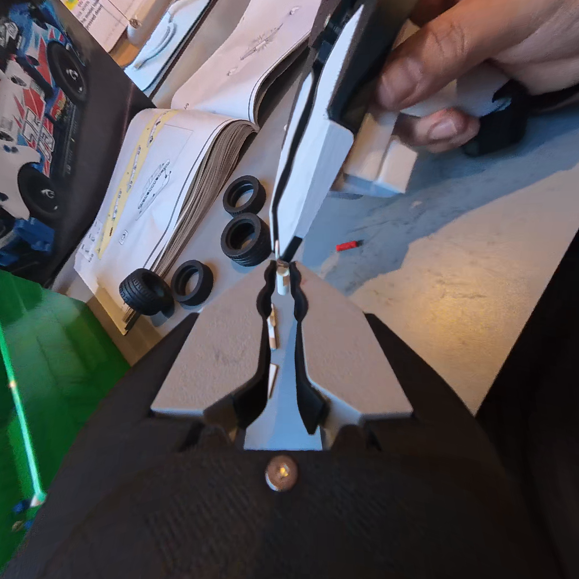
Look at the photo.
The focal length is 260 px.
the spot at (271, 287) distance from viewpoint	0.121m
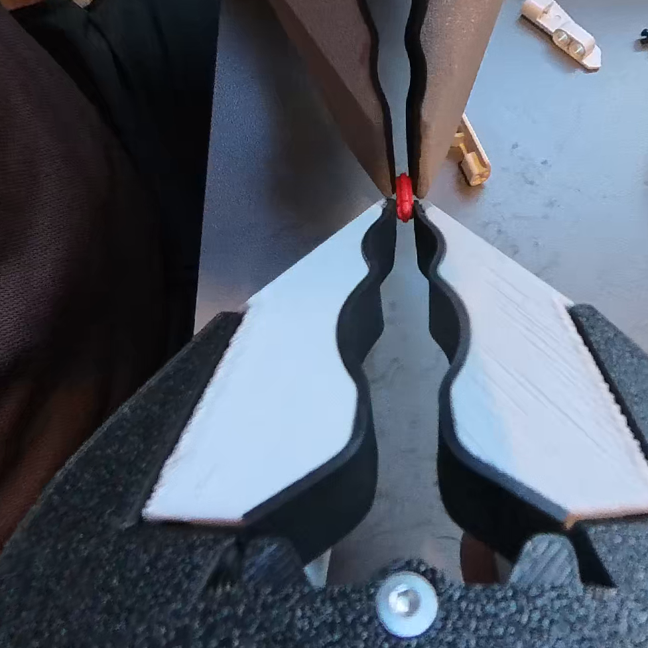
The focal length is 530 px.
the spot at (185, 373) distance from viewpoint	0.089m
